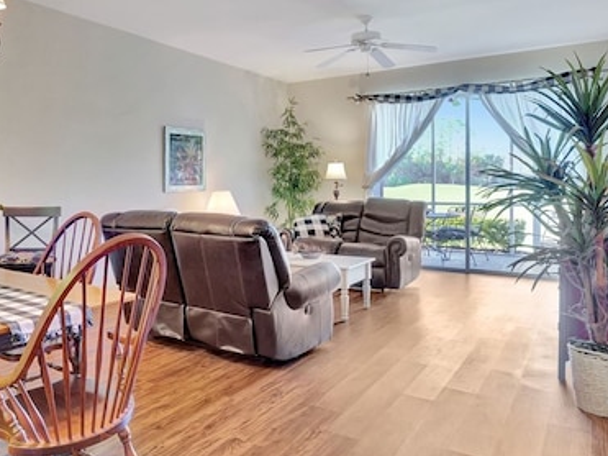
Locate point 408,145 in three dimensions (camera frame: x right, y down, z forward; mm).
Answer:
(1400, -1157, 7283)

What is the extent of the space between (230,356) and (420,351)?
1.34m

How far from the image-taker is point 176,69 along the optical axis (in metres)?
5.75

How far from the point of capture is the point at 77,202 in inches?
181

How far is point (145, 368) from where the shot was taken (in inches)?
130

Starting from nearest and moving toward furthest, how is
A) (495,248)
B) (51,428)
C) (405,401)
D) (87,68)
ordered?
(51,428) → (405,401) → (87,68) → (495,248)

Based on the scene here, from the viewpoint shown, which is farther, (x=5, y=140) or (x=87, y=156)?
(x=87, y=156)

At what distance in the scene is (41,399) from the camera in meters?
1.76

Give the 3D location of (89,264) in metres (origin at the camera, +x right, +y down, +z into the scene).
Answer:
(-0.61, 0.10, 1.39)

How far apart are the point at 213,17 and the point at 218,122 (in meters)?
1.93

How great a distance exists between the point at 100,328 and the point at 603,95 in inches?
109

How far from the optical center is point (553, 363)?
3.72 meters

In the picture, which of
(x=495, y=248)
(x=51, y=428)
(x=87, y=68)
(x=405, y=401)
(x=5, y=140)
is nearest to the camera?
(x=51, y=428)

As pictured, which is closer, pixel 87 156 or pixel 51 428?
pixel 51 428

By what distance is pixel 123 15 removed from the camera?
14.8 feet

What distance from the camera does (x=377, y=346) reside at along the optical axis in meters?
3.90

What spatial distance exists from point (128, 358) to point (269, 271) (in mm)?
1569

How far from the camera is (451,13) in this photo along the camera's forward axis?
4958 mm

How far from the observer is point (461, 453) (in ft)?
8.28

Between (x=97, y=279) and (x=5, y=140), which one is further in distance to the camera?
(x=97, y=279)

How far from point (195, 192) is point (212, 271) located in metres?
3.06

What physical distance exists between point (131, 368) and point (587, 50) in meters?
6.50

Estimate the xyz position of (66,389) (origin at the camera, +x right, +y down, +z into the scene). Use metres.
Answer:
(-0.73, 0.49, 1.51)
